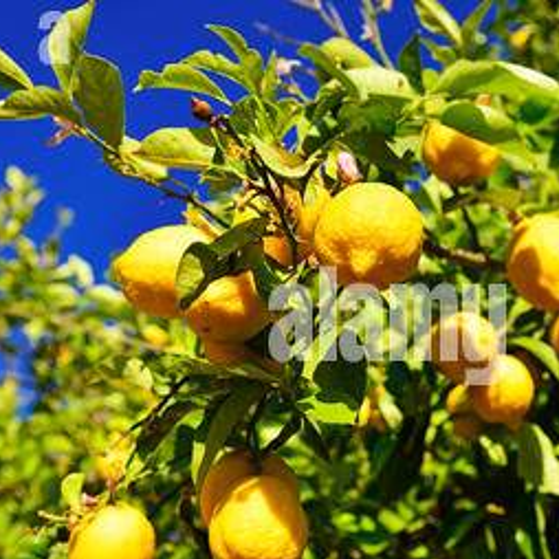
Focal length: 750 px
- Can you estimate how far the citrus leaf near x=100, y=97 is from the green leaf near x=496, y=80, in centimeters? Answer in JSON.
- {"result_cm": 25.6}
- Range to the green leaf near x=496, y=80, in centimeters? Answer in JSON.
- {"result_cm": 50.3}
- Depth reading at the ripe yellow lemon near x=258, y=531, in centimeters? Answer in JSON.
- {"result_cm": 49.3}
- At what distance from the camera does the spot at x=254, y=300 appear, in centimeters? Answer in JSON.
- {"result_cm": 48.5}
- What distance is the citrus leaf near x=100, y=97 from the camera at, in centimeters? Answer in JSON.
- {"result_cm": 47.4}
- Not the pixel distance, the real one: how far is the ripe yellow lemon near x=258, y=531 from the spot at x=262, y=527, in centimeters? Answer in JSON.
- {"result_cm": 0.4}
- For this image, determine the depth of the spot at x=262, y=527. (in centimeters) Answer in JSON.
- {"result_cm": 49.5}
- Is distance camera to the spot at x=384, y=106 smaller than 100 cm? Answer in JSON.
- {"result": true}
